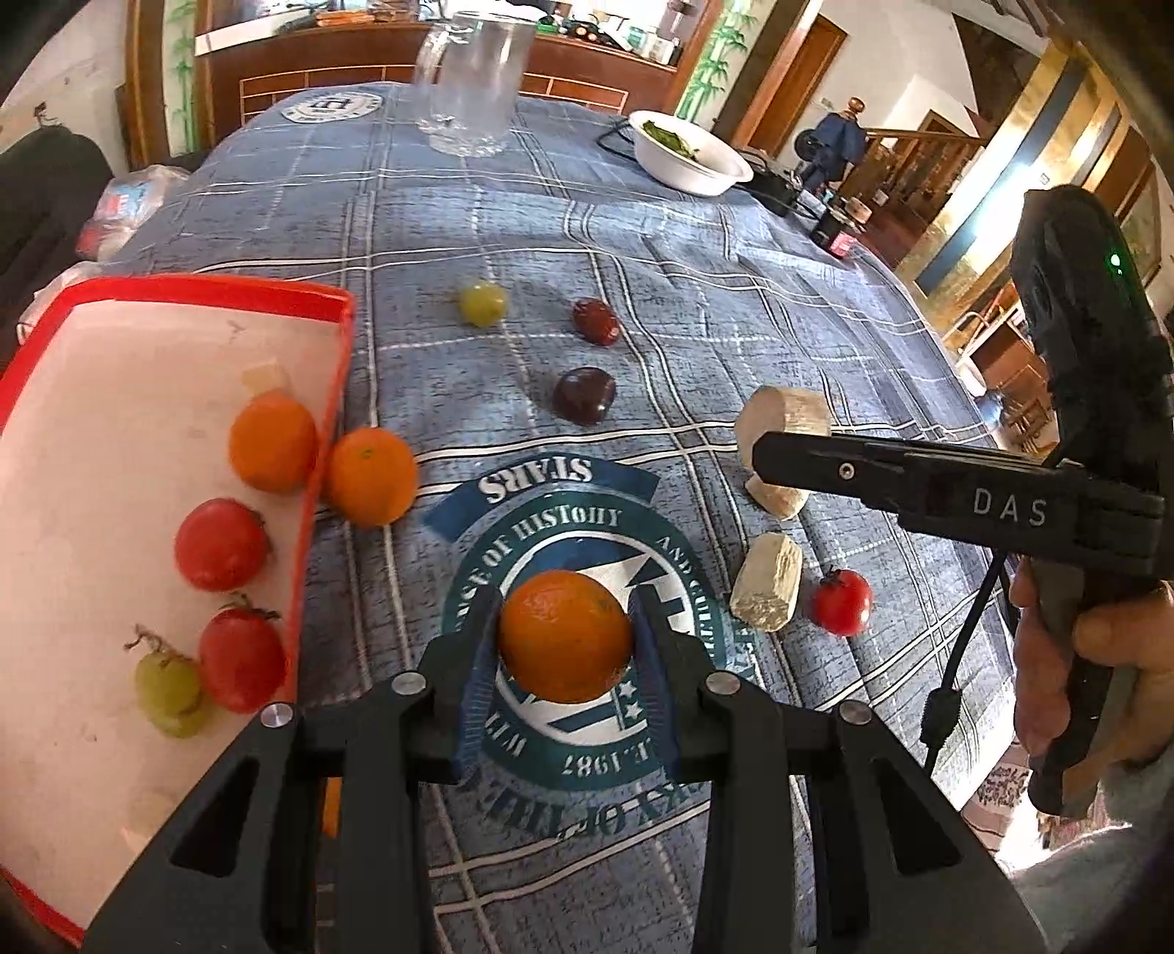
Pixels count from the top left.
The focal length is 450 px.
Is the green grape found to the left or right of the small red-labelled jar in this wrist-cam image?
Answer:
Left
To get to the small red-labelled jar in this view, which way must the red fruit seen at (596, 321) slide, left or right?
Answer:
Right
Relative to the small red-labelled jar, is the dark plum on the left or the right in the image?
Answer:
Left
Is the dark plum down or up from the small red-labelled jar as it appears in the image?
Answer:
Down
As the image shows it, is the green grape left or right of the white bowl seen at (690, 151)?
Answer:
Left
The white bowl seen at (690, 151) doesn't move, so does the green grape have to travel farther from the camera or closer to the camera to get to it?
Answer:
Farther
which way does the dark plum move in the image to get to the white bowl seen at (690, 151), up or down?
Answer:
Up
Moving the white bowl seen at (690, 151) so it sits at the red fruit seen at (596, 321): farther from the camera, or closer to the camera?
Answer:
Closer
